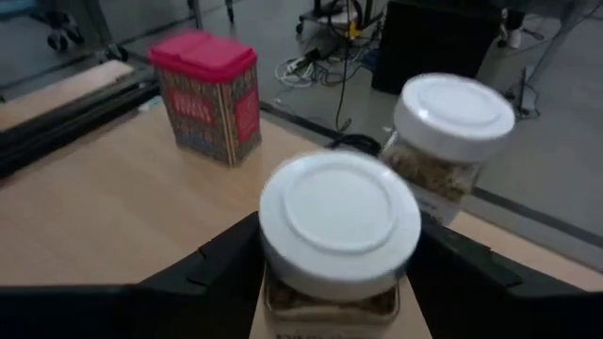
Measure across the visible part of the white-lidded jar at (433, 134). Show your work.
Actual size ≈ 4.2 cm
Edges: (395, 108), (481, 166)
Apparent size = sqrt((481 - 395)^2 + (166 - 108)^2) = 104 px
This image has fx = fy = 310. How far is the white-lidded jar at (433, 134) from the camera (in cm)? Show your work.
Depth = focal length * actual size / apparent size = 310 * 4.2 / 104 = 12.5 cm
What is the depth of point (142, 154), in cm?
24.7
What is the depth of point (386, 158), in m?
0.140
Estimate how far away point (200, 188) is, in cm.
22.6
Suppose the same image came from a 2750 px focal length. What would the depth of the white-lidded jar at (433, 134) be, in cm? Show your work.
Depth = focal length * actual size / apparent size = 2750 * 4.2 / 104 = 111.1 cm
